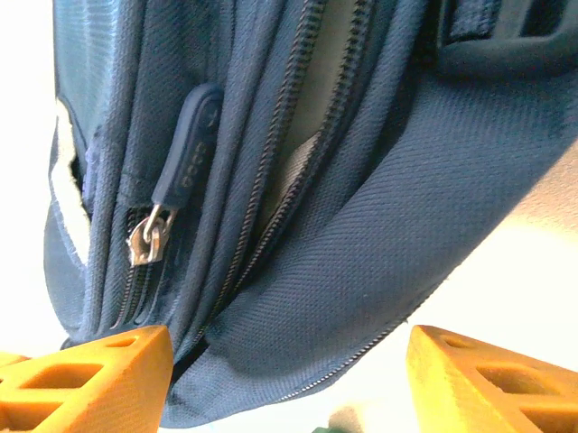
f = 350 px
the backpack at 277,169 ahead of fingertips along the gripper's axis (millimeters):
20
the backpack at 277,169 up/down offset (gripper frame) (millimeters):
up 43
